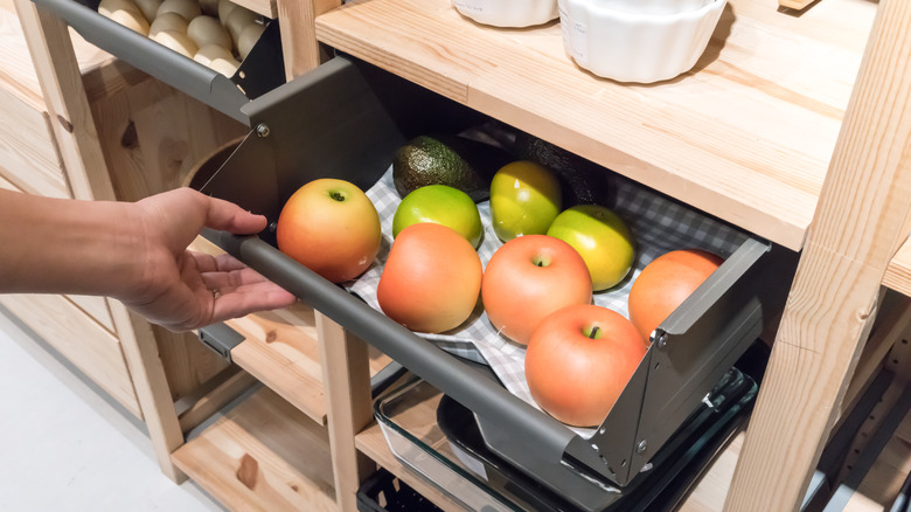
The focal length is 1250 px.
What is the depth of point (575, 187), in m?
1.052
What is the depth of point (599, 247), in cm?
98.3
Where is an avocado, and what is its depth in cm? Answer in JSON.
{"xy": [447, 164], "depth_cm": 105.4}
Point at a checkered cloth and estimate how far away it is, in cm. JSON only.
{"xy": [632, 208], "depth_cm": 105.8}
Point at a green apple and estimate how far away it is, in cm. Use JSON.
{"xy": [439, 212], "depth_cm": 99.2}
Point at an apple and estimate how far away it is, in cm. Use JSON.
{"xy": [582, 362], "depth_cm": 84.8}
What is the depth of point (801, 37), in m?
0.938
